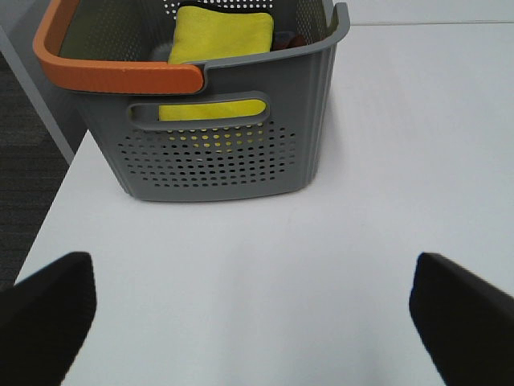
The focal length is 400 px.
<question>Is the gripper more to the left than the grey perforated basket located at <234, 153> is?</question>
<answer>no</answer>
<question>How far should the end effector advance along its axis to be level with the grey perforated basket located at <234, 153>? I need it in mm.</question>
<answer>252 mm</answer>
